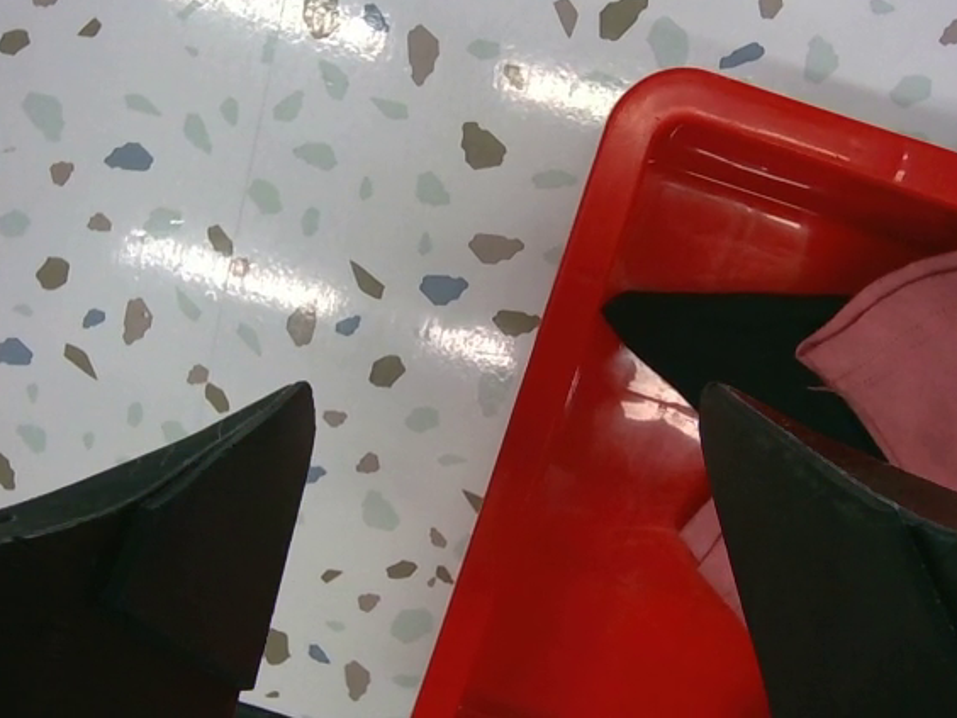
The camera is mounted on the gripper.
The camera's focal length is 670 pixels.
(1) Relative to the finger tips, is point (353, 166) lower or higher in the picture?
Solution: Higher.
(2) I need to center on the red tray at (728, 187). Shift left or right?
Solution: Right.
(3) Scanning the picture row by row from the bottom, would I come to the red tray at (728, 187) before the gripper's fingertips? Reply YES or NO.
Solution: NO.
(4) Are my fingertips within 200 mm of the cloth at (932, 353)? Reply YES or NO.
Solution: YES.
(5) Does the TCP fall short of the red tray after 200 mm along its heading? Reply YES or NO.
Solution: NO.
